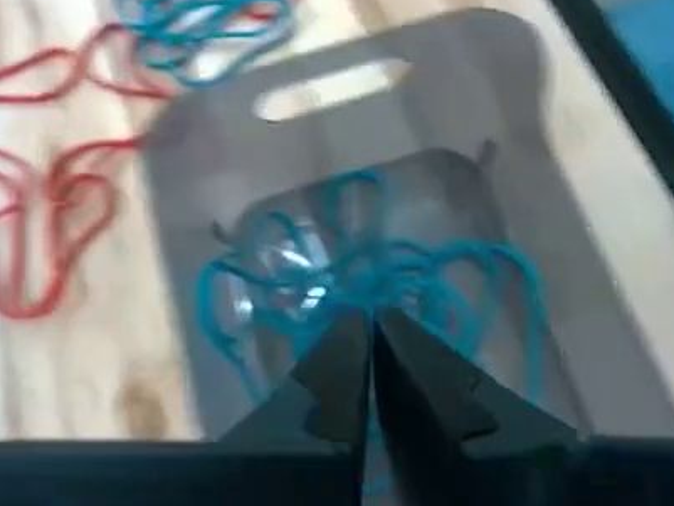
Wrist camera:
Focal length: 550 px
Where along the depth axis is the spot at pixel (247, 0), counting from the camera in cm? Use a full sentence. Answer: In camera coordinates, the spot at pixel (247, 0) has a depth of 28.6 centimetres.
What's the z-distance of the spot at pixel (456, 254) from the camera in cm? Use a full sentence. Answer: The spot at pixel (456, 254) lies at roughly 23.7 centimetres from the camera.
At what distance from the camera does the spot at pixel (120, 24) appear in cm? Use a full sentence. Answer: In this image, the depth of the spot at pixel (120, 24) is roughly 28.4 centimetres.
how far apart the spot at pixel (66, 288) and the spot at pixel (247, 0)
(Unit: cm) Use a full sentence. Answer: Taking depth into account, the spot at pixel (66, 288) and the spot at pixel (247, 0) are 17.4 centimetres apart.
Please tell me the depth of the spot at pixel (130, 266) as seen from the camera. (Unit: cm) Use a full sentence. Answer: From the lens, the spot at pixel (130, 266) is about 24.6 centimetres away.
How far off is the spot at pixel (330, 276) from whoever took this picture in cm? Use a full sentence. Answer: Relative to the camera, the spot at pixel (330, 276) sits at a depth of 23.8 centimetres.
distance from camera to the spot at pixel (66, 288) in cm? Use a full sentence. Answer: The spot at pixel (66, 288) lies at roughly 24.4 centimetres from the camera.
